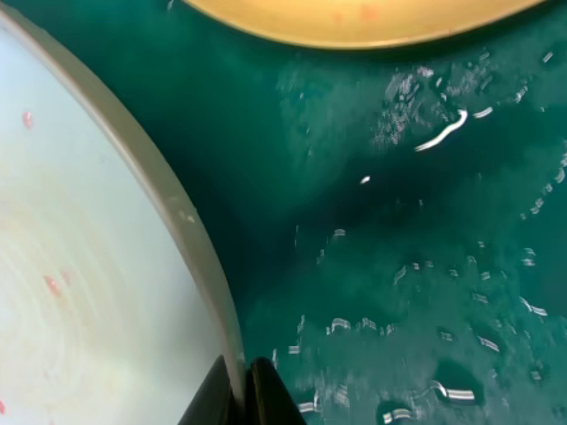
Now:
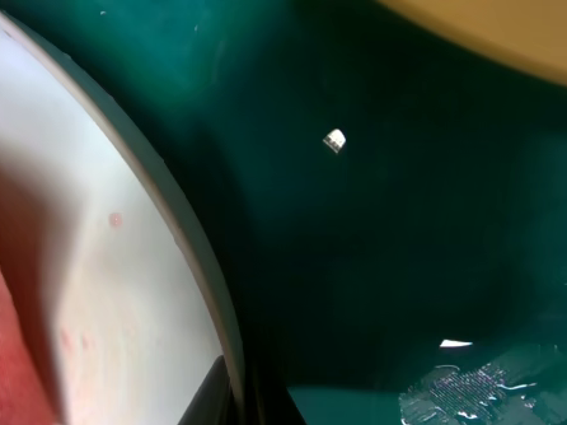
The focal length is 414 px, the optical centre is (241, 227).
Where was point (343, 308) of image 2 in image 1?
[270, 204]
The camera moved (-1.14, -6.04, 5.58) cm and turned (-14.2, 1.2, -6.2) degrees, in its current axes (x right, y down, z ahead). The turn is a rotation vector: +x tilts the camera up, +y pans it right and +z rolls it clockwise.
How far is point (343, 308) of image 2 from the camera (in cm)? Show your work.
Same point in image 1: (270, 204)
Lens distortion: small
Without the rotation = (270, 204) rotated by (14.2, -1.2, 6.2) degrees = (271, 101)
Disparity in y = 101 - 308 = -207 px
Pixels from centre = 101 - 227 = -126 px
Depth = (focal length * move down - pixels from centre * move ahead) / disparity = (414 * (-6.04) - (-126) * 5.58) / (-207) = (-2500.56 - (-703.08)) / (-207) = -1797.48 / (-207) = 8.7 cm
